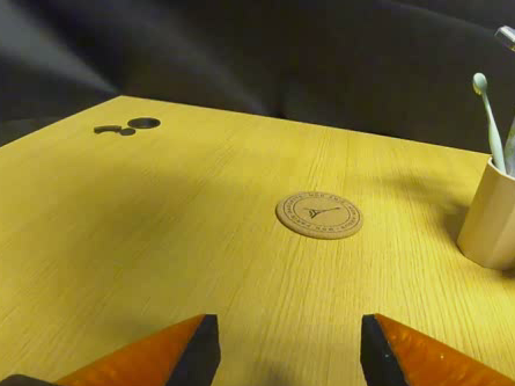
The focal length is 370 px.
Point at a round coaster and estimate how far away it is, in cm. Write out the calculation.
Position in the image: (316, 213)
Edge pixels: (277, 215), (360, 215)
Span in pixels = 360 - 277 = 83 px
True span ≈ 9.0 cm
Depth = focal length * true span / span in pixels = 370 * 9.0 / 83 = 40.1 cm
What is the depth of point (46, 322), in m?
0.188
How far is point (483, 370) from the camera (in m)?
0.095
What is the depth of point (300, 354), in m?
0.211
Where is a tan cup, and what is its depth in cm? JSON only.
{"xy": [512, 208], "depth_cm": 29.0}
